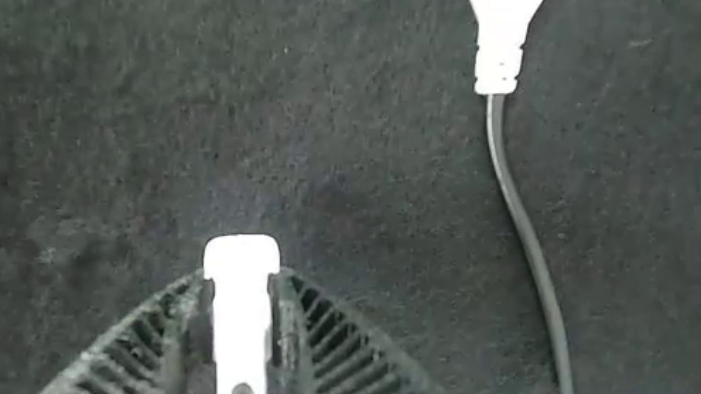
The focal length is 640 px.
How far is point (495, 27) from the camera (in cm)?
15.2
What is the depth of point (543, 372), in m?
0.163
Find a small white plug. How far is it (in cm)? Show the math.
Position in the image: (240, 261)
Opposite edges: (241, 235), (241, 383)
Size in pixels = 383 − 235 = 148 px
Actual size ≈ 3.0 cm
Distance from the camera = focal length × actual size / size in pixels = 640 × 3.0 / 148 = 13.0 cm
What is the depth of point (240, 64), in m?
0.155
